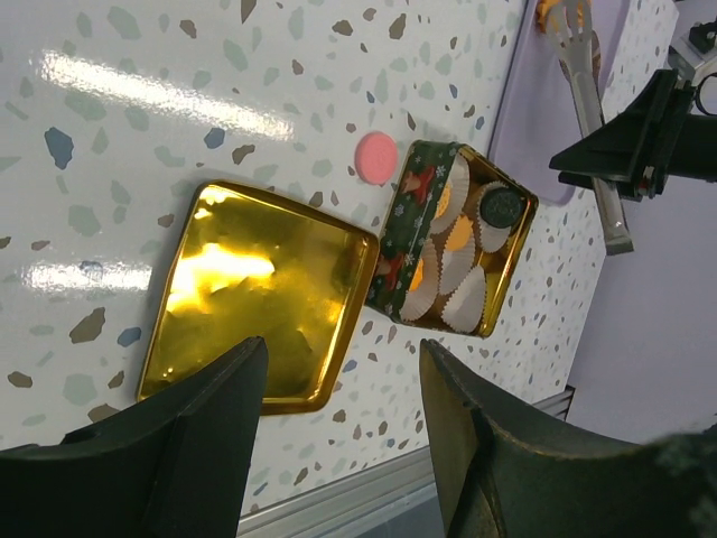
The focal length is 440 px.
Does point (605, 68) sit beyond the 0.9 meters mark from the camera? -> Nope
I need to know if point (124, 281) is closer than 0.2 meters to the camera. -> Nope
the depth at point (686, 271)? No need to be exact. Tell me briefly. -> It's 0.75 meters away.
Verify: point (204, 398) has smaller depth from the camera than point (614, 312). -> Yep
Give the range difference of point (380, 326) relative to point (245, 226). No need to be exact. Tell me briefly. -> It's 0.13 meters deeper.
If I drew a straight line from point (686, 271) to point (245, 226), how long would it be? No need to be exact. Tell me briefly. -> Somewhere around 0.78 meters.
